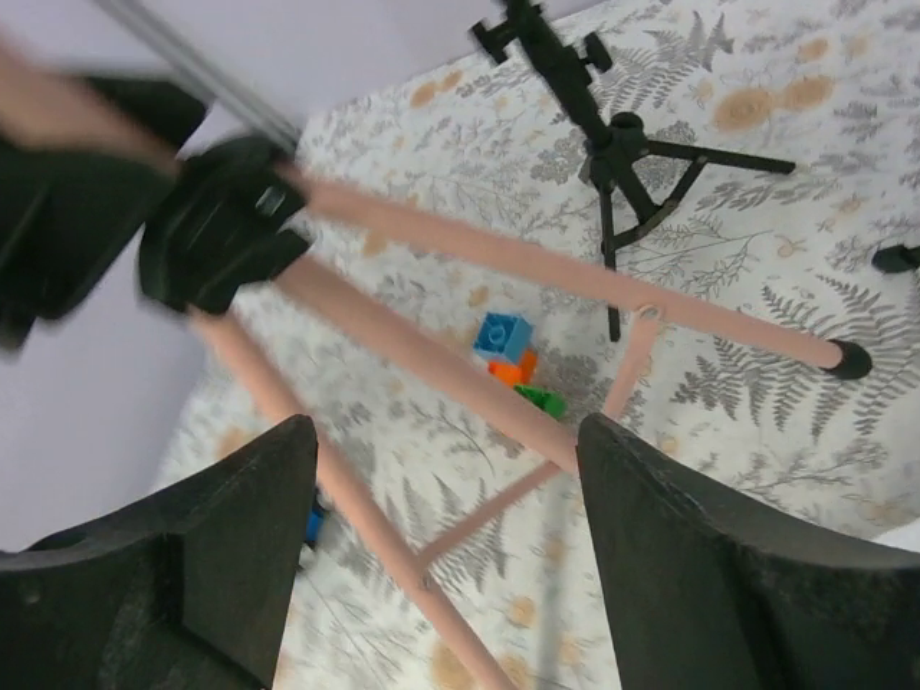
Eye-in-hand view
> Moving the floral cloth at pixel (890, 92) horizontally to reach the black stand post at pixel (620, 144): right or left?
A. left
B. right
A
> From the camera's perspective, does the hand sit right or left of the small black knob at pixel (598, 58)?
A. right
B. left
B
